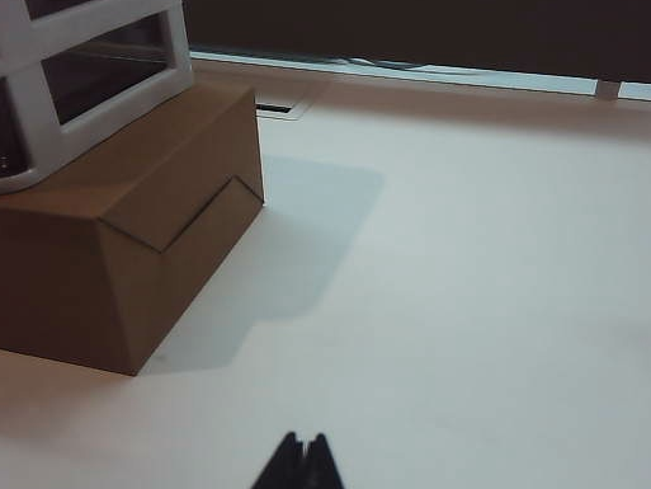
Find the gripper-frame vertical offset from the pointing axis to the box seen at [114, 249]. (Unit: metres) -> down 0.056m
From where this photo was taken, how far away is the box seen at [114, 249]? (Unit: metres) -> 0.252m
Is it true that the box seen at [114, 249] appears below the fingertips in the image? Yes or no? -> no
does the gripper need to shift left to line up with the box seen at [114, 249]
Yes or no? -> yes
